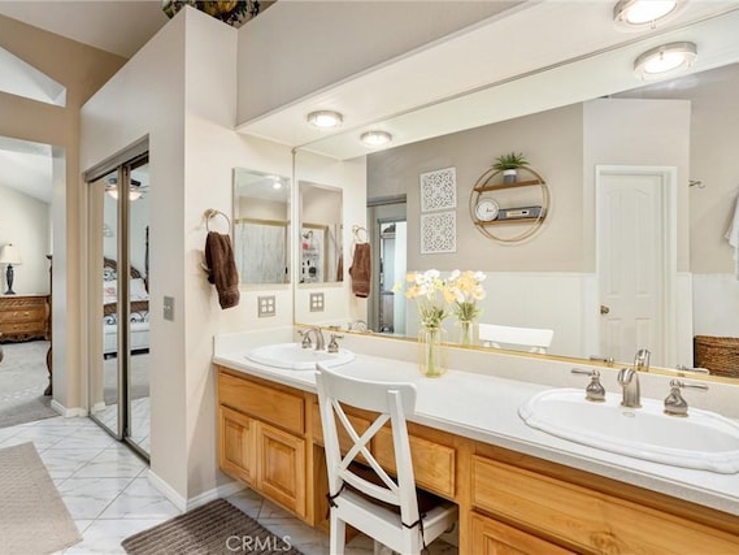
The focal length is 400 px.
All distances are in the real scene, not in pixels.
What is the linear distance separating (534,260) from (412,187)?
29.5 inches

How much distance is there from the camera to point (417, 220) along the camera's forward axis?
2105mm

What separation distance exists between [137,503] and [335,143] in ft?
7.79

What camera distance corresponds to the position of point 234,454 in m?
2.12

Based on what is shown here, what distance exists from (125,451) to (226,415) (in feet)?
4.28

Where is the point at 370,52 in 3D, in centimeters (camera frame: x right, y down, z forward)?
(0, -95, 169)

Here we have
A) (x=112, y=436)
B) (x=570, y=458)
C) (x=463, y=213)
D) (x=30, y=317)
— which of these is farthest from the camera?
(x=30, y=317)

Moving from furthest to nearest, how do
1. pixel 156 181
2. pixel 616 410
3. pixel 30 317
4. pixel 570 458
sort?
1. pixel 30 317
2. pixel 156 181
3. pixel 616 410
4. pixel 570 458

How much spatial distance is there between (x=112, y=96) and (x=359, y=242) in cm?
216

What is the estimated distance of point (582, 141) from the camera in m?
1.68

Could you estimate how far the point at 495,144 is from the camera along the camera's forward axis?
1.87 meters

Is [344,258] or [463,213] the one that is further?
[344,258]

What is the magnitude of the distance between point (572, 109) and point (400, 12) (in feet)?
2.68

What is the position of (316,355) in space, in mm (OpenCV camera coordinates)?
(-302, 437, 2236)

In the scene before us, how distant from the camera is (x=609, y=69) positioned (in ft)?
5.11

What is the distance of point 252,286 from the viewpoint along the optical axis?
2.42 m

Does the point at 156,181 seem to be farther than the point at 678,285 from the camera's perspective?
Yes

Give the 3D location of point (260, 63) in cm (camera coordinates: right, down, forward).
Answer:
(-61, -119, 219)

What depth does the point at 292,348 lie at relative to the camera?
2322 millimetres

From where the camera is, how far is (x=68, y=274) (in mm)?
3406

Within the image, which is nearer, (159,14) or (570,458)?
(570,458)

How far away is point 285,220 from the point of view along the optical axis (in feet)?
8.52

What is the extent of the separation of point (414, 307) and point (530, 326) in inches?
22.4
